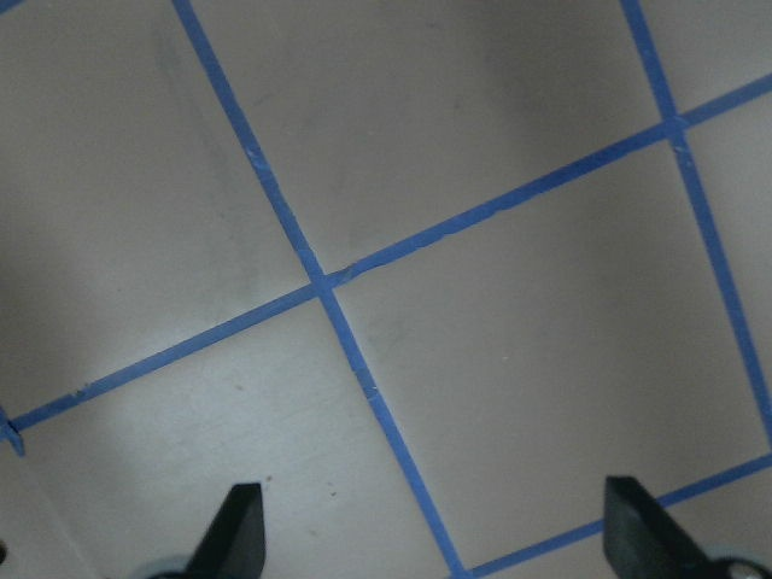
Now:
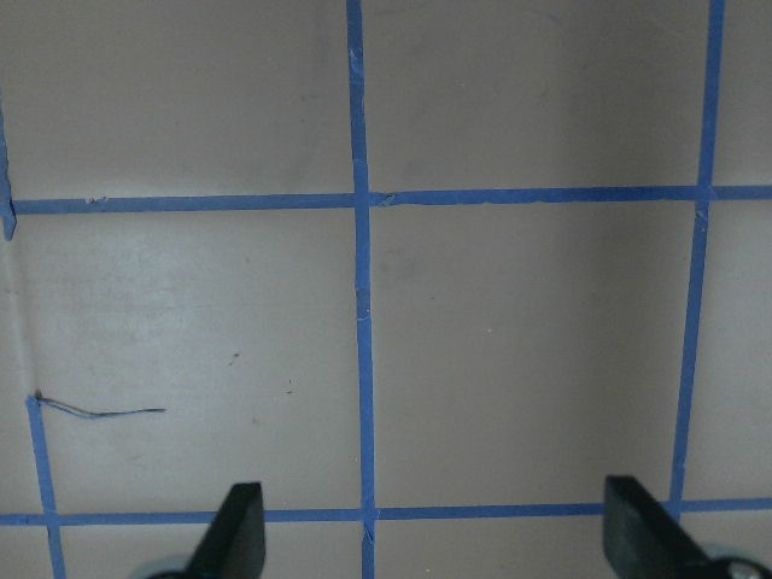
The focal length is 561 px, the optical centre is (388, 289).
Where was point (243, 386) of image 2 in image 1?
[289, 505]
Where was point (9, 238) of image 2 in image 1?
[22, 454]
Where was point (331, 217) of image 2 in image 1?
[299, 315]
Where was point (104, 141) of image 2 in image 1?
[61, 334]
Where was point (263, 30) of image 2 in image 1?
[155, 168]
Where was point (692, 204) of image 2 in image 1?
[666, 143]
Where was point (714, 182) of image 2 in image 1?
[680, 110]
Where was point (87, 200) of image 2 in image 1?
[73, 394]
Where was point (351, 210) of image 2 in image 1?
[316, 300]
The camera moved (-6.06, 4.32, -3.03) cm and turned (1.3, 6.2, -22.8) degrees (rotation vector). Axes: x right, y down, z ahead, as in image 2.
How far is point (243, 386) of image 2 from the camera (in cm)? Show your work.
In image 1: (289, 505)
Lens distortion: small
Without the rotation = (289, 505) rotated by (-1.3, -6.2, 22.8) degrees = (143, 457)
Parallax in x = 143 - 243 = -100 px
Pixels from centre = 143 - 388 = -245 px
Depth = (focal length * move right - pixels from centre * move ahead) / parallax = (561 * (-6.06) - (-245) * (-3.03)) / (-100) = (-3399.66 - 742.35) / (-100) = -4142.01 / (-100) = 41.4 cm
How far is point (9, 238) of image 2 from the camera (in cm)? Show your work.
In image 1: (22, 454)
Lens distortion: small
Without the rotation = (22, 454) rotated by (-1.3, -6.2, 22.8) degrees = (-115, 301)
Parallax in x = -115 - 9 = -124 px
Pixels from centre = -115 - 388 = -503 px
Depth = (focal length * move right - pixels from centre * move ahead) / parallax = (561 * (-6.06) - (-503) * (-3.03)) / (-124) = (-3399.66 - 1524.09) / (-124) = -4923.75 / (-124) = 39.7 cm
